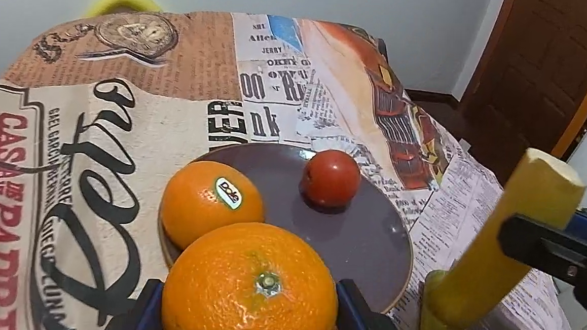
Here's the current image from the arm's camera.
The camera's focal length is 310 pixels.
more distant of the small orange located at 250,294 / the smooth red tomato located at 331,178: The smooth red tomato.
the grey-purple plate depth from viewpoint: 23.8 cm.
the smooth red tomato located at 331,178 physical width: 4.7 cm.
